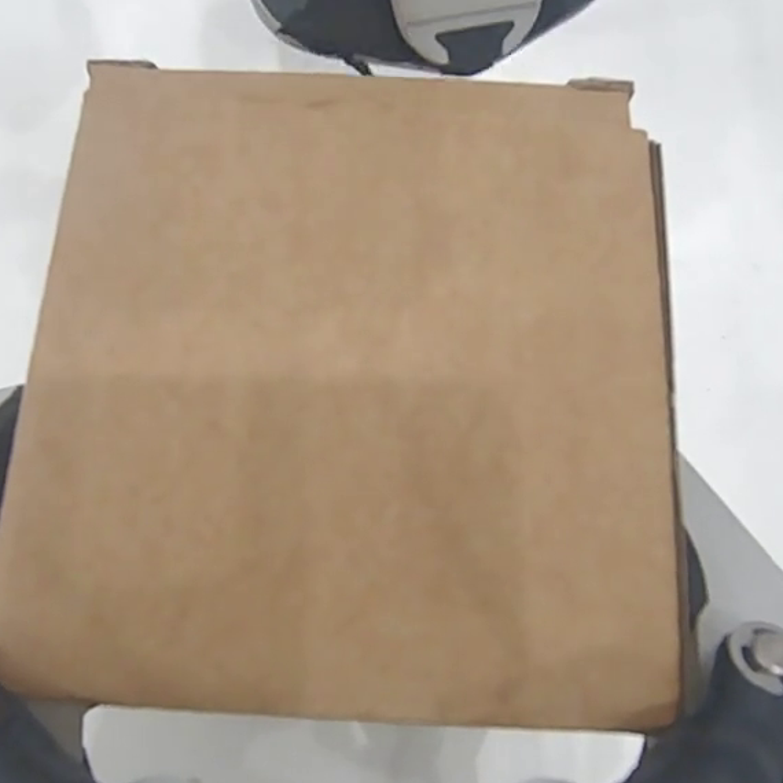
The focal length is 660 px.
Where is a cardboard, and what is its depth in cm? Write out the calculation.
Position in the image: (349, 443)
Opposite edges: (28, 385), (671, 409)
Size in the image = √((671 - 28)² + (409 - 385)²) = 643 px
Physical size ≈ 8.2 cm
Depth = focal length · physical size / size in the image = 660 · 8.2 / 643 = 8.4 cm
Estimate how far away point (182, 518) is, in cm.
7.7
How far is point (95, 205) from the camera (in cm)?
8.8
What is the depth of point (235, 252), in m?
0.09
